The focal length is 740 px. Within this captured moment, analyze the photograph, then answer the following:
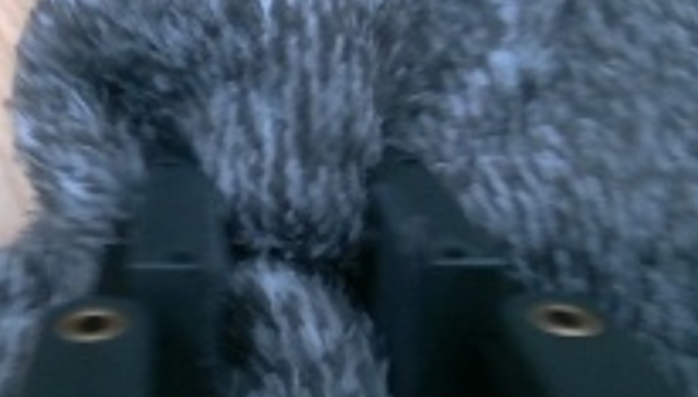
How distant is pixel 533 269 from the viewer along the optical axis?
0.10 m

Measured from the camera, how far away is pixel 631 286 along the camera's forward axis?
100mm

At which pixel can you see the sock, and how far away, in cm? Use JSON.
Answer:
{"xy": [448, 49], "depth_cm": 11.8}

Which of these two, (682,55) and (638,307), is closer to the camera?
(638,307)

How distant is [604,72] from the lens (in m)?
0.12

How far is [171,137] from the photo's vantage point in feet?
0.31

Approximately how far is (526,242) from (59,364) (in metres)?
0.06

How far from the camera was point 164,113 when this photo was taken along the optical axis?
9.3cm

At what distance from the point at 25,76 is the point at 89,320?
0.04m

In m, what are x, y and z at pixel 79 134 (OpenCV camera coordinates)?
(-0.035, -0.008, 0.092)

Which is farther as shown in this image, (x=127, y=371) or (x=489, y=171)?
(x=489, y=171)

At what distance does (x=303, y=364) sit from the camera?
0.08m

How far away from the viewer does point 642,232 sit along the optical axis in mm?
102

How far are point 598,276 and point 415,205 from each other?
0.089 ft

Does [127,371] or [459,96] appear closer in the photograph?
[127,371]

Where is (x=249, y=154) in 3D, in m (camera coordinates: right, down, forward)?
(-0.012, -0.005, 0.090)

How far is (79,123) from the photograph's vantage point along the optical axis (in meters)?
0.09

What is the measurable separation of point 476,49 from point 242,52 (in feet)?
0.14
